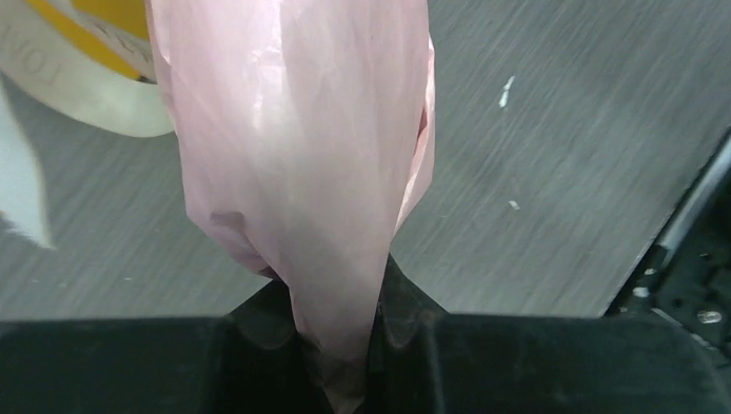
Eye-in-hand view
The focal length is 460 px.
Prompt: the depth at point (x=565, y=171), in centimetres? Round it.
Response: 35 cm

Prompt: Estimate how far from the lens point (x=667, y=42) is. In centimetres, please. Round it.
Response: 36 cm

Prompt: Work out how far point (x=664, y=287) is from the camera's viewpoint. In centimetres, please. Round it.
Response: 33 cm

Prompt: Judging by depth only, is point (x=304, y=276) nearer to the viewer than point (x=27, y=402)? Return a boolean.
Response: False

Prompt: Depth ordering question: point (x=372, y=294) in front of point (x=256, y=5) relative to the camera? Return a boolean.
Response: False

